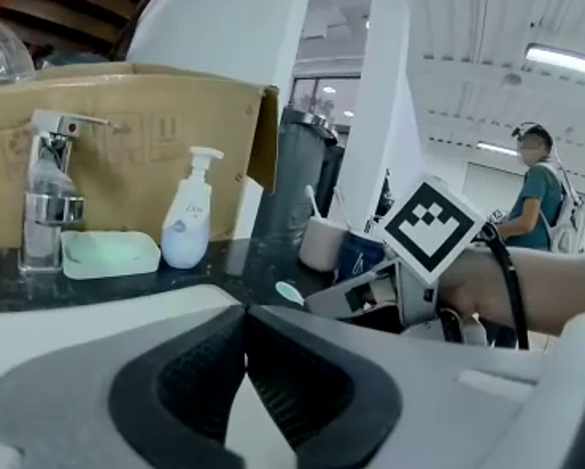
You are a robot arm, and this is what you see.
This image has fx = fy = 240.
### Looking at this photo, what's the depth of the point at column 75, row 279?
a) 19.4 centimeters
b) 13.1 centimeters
a

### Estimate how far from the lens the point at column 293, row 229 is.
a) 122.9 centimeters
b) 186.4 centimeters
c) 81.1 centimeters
a

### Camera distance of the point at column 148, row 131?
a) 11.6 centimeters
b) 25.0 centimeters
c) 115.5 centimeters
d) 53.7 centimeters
b

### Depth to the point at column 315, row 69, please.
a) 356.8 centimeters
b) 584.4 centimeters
a

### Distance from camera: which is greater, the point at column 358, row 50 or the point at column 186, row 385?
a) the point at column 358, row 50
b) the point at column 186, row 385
a

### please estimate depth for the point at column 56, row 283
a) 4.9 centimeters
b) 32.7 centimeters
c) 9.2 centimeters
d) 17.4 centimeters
d

